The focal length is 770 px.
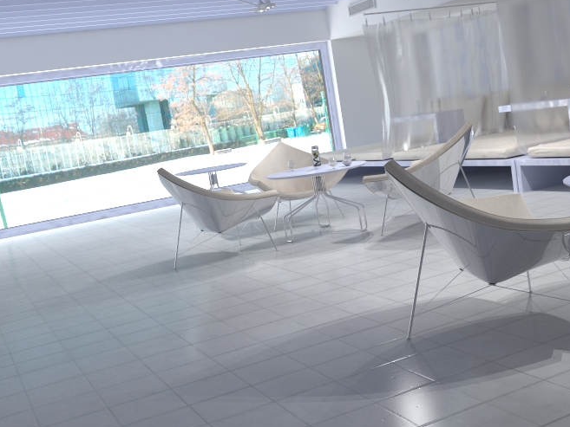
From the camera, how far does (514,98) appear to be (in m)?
6.77

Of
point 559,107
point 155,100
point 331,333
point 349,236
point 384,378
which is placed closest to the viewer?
point 384,378

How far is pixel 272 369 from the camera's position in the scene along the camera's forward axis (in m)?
3.12

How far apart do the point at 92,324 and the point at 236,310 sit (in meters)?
0.87

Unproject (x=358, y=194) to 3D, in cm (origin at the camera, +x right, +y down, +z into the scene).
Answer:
(83, -21, 862)

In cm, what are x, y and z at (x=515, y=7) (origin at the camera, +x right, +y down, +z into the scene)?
(203, -182, 668)

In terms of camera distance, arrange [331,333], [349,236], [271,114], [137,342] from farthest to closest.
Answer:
[271,114] → [349,236] → [137,342] → [331,333]

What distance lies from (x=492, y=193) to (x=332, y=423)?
494cm

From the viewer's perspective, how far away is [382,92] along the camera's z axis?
28.8 ft

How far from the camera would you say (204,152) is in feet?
41.7

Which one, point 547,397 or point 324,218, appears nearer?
point 547,397

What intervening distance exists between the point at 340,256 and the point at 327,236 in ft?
2.97

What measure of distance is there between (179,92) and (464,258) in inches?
392

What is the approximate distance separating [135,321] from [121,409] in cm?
140

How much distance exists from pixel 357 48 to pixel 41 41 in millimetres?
4567

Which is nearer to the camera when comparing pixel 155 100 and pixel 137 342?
pixel 137 342

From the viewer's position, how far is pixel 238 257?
19.1 ft

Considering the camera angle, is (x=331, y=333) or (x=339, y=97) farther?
(x=339, y=97)

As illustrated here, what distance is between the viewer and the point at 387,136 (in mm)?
8807

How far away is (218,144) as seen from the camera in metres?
12.8

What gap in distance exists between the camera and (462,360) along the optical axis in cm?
284

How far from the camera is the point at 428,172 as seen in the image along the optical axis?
546 centimetres

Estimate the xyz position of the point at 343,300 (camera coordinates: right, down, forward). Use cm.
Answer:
(31, 46, 402)
